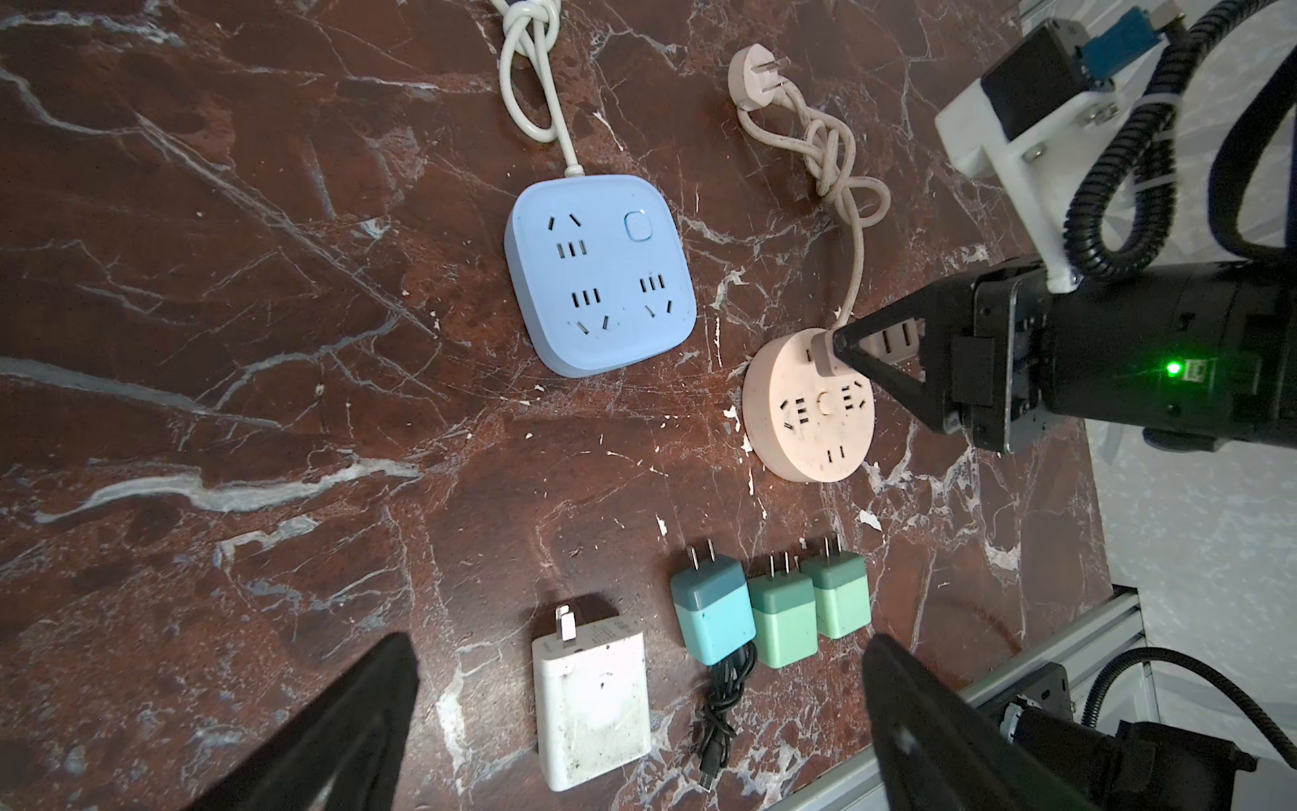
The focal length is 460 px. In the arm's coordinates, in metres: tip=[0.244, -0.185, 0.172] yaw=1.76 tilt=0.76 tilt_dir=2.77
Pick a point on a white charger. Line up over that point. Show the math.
White charger: at (588, 663)
Going straight down, the gripper lands at: (500, 555)
Error right in the image ~ 0.038 m
Error up in the image ~ -0.046 m
Image right, in the arm's axes = (cos(yaw), sin(yaw)) = (cos(1.76), sin(1.76)) = (-0.188, 0.982)
Image up, in the arm's axes = (-sin(yaw), cos(yaw)) = (-0.982, -0.188)
Move = error right * image right + error up * image up = 0.038 * (-0.188, 0.982) + (-0.046) * (-0.982, -0.188) = (0.038, 0.046) m
New position = tip + move = (0.244, -0.185) + (0.038, 0.046) = (0.282, -0.139) m
Distance to move = sqrt(0.038**2 + 0.046**2) = 0.060 m
Lined up before the move (within 0.02 m)? 0.060 >= 0.02, so no
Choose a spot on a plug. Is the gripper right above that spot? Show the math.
Plug: at (709, 589)
Going straight down, the gripper lands at: (500, 555)
Error right in the image ~ 0.113 m
Error up in the image ~ -0.023 m
Image right, in the arm's axes = (cos(yaw), sin(yaw)) = (cos(1.76), sin(1.76)) = (-0.188, 0.982)
Image up, in the arm's axes = (-sin(yaw), cos(yaw)) = (-0.982, -0.188)
Move = error right * image right + error up * image up = 0.113 * (-0.188, 0.982) + (-0.023) * (-0.982, -0.188) = (0.001, 0.115) m
New position = tip + move = (0.244, -0.185) + (0.001, 0.115) = (0.245, -0.070) m
Distance to move = sqrt(0.001**2 + 0.115**2) = 0.115 m
Lined up (within 0.02 m)? 0.115 >= 0.02, so no
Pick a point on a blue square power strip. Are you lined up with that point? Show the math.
Blue square power strip: at (592, 238)
Going straight down, the gripper lands at: (500, 555)
Error right in the image ~ 0.035 m
Error up in the image ~ 0.158 m
Image right, in the arm's axes = (cos(yaw), sin(yaw)) = (cos(1.76), sin(1.76)) = (-0.188, 0.982)
Image up, in the arm's axes = (-sin(yaw), cos(yaw)) = (-0.982, -0.188)
Move = error right * image right + error up * image up = 0.035 * (-0.188, 0.982) + 0.158 * (-0.982, -0.188) = (-0.162, 0.005) m
New position = tip + move = (0.244, -0.185) + (-0.162, 0.005) = (0.082, -0.180) m
Distance to move = sqrt((-0.162)**2 + 0.005**2) = 0.162 m
Lined up (within 0.02 m)? 0.162 >= 0.02, so no
